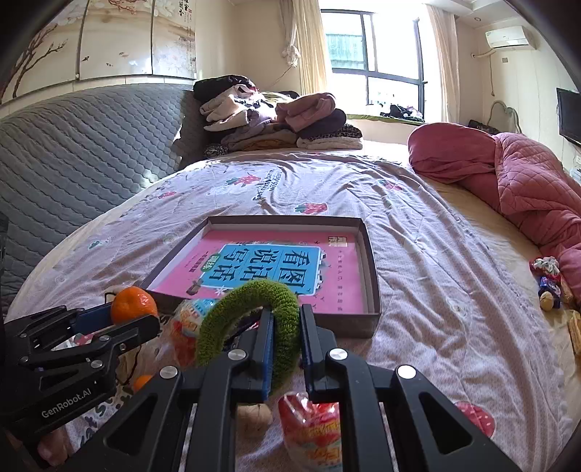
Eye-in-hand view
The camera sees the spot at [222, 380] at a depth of 6 centimetres.
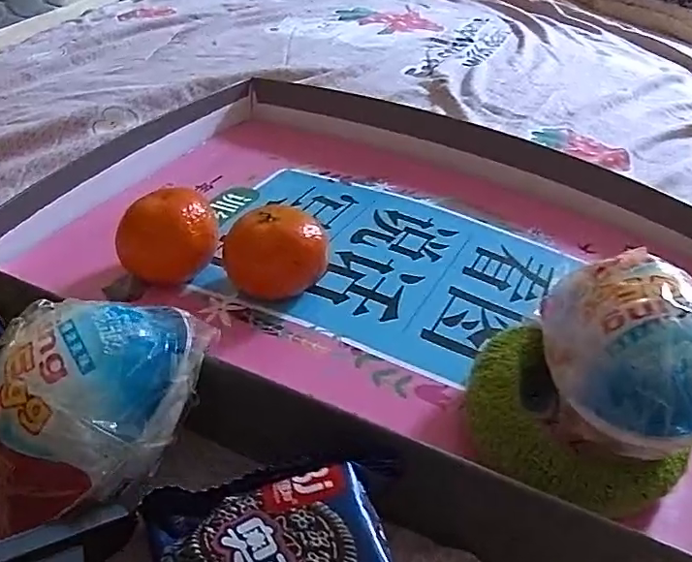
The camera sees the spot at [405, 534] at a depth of 15 centimetres.
